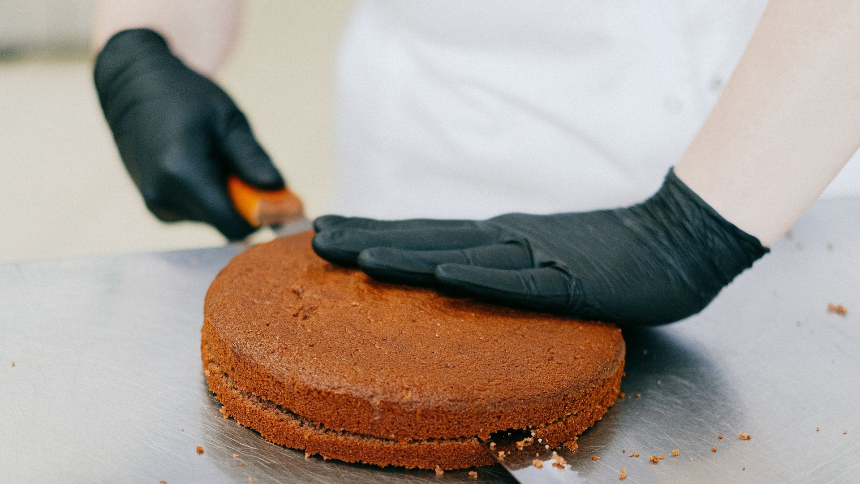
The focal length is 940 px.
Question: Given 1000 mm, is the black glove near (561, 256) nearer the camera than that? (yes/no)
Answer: Yes

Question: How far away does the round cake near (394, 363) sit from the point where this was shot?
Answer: The distance from the camera to the round cake near (394, 363) comes out to 414 mm.

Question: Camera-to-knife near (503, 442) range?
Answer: The distance between the lens and the knife near (503, 442) is 415 mm.

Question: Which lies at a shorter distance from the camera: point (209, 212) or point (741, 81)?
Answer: Of point (209, 212) and point (741, 81), the one in front from the camera's view is point (741, 81).

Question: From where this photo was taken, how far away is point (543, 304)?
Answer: The distance from the camera to point (543, 304) comes out to 462 mm.

